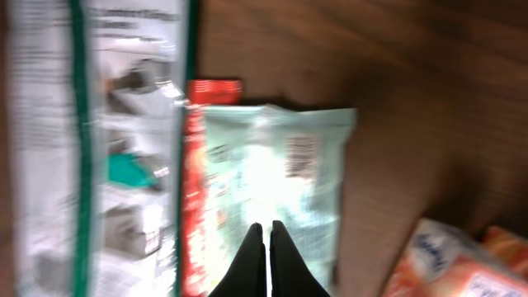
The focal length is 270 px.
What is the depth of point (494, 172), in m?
0.149
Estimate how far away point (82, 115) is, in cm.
17.6
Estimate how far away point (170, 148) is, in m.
0.166
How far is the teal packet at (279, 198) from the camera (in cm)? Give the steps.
Actual size ~ 8.2 cm
Endpoints: (207, 198), (338, 198)
Size in pixels = 338 - 207 = 131 px
Distance from the camera = focal length * actual size / size in pixels = 270 * 8.2 / 131 = 16.9 cm
